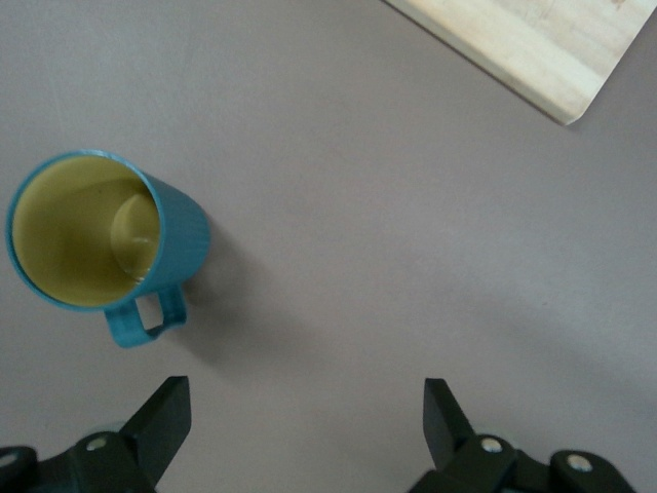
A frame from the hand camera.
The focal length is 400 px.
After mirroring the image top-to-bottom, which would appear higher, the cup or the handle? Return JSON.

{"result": "the handle"}

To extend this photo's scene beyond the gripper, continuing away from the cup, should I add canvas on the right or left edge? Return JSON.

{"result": "right"}

